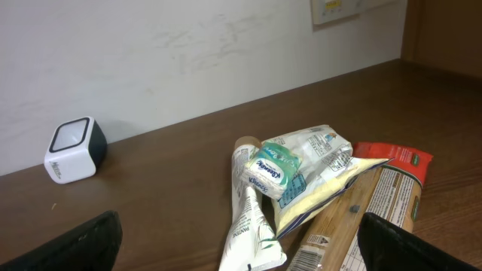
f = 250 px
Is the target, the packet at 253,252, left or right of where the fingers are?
Right.
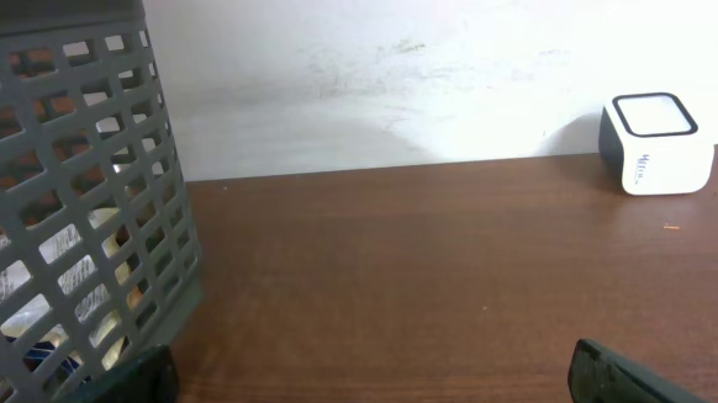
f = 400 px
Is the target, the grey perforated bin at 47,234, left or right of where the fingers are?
Left.
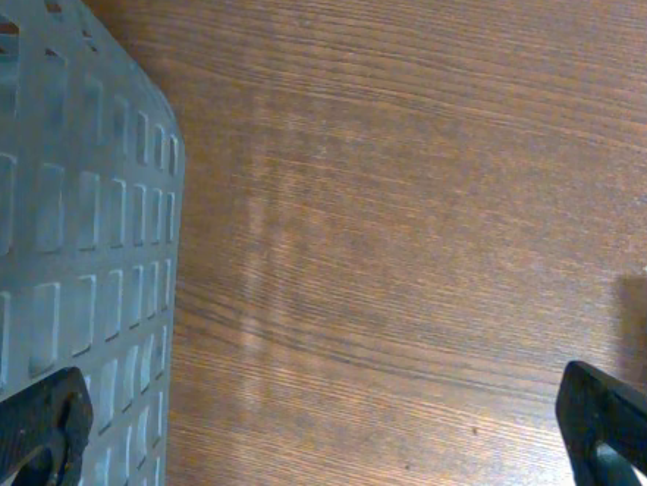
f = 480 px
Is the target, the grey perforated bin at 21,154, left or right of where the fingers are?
Left.
